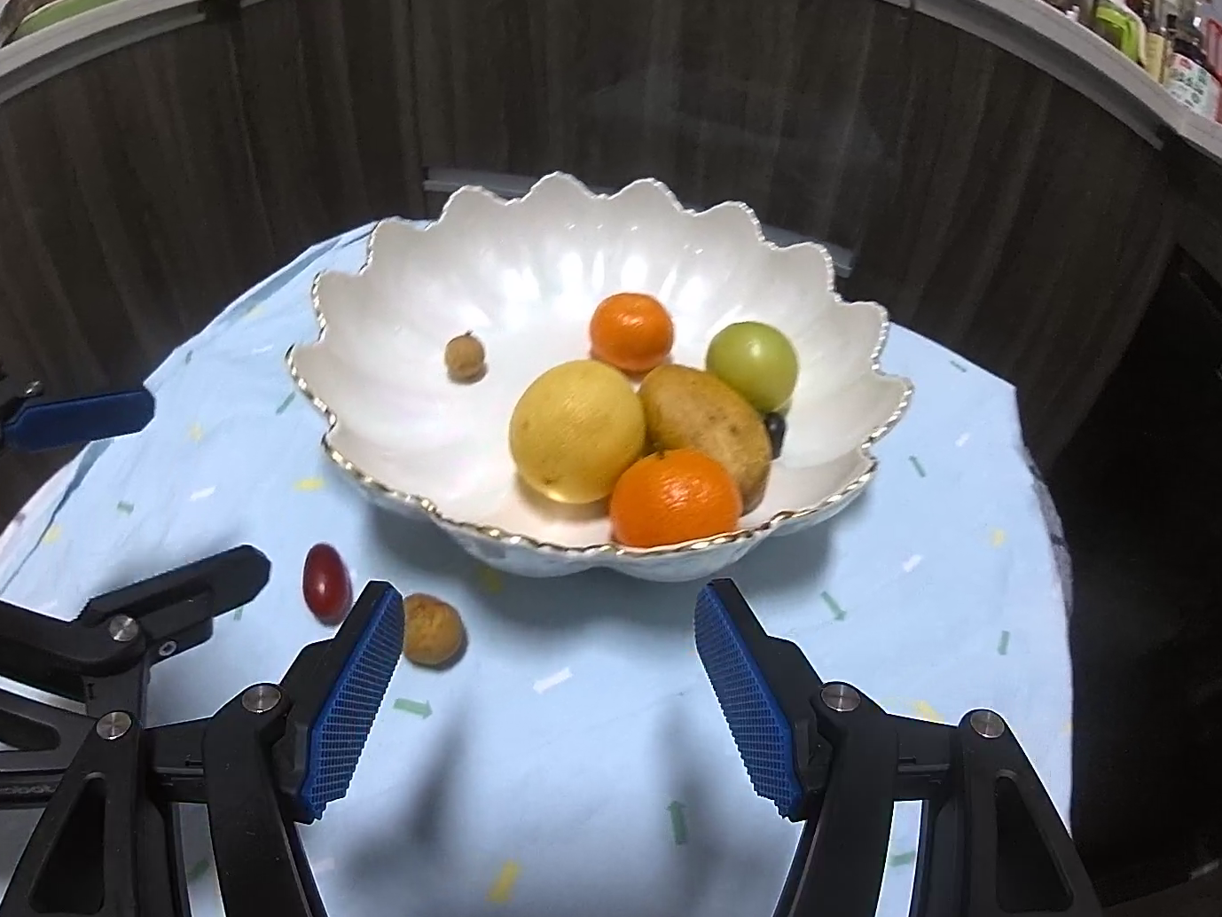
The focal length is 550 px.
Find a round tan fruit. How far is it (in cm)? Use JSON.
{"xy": [576, 427], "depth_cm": 20.2}
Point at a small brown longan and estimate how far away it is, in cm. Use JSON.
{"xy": [434, 636], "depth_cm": 17.9}
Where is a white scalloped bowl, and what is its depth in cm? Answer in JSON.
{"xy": [522, 271], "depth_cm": 33.8}
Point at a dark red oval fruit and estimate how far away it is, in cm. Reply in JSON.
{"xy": [325, 576], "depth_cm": 19.9}
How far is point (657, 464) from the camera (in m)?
0.189
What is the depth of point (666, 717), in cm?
17.5
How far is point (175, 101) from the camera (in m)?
0.575
